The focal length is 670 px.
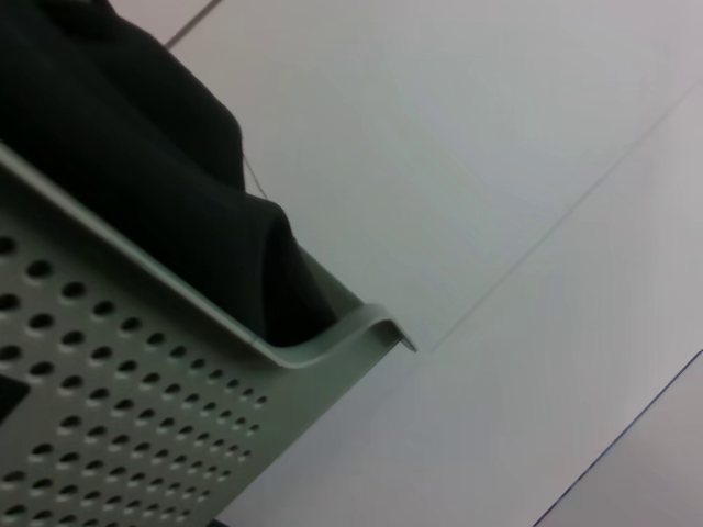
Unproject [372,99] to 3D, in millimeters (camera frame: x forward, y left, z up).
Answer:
(502, -21, 126)

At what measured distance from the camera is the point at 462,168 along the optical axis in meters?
0.573

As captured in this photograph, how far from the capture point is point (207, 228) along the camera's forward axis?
0.168m

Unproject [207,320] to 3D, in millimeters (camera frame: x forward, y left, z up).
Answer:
(188, 39, -15)

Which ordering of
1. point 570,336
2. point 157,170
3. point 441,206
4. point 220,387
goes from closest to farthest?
point 157,170 < point 220,387 < point 441,206 < point 570,336

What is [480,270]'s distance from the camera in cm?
63.7

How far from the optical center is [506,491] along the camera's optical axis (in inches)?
32.15

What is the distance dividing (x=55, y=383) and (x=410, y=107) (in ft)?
1.324

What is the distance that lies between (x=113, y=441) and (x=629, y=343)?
0.741 m

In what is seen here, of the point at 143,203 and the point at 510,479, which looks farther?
the point at 510,479

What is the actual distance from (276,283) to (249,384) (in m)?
0.038

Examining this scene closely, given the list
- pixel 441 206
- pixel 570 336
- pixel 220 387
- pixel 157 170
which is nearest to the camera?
pixel 157 170

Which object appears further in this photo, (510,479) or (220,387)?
(510,479)

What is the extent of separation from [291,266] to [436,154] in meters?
0.369

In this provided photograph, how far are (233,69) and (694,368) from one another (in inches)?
29.08

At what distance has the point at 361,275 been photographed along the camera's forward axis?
568 millimetres

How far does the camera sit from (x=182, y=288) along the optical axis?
16.6 centimetres

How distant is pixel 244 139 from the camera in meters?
0.465

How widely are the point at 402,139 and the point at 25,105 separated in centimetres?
42.0

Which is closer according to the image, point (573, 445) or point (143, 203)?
point (143, 203)

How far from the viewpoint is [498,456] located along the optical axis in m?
0.776

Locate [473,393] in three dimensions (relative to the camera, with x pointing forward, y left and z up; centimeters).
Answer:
(70.7, -13.6, -13.4)

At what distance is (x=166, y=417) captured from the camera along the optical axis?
8.05 inches
